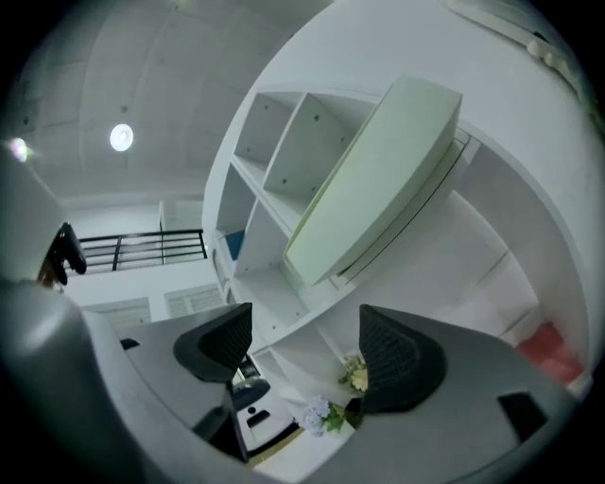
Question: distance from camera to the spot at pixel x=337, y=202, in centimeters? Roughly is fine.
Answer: 13

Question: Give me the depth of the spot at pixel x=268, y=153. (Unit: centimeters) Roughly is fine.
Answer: 57

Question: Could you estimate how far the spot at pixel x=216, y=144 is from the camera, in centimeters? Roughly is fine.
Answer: 250

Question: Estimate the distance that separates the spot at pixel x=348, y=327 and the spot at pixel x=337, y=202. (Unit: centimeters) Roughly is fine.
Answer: 53

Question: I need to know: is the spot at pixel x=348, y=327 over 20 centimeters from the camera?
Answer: Yes

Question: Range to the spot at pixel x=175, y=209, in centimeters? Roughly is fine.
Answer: 281

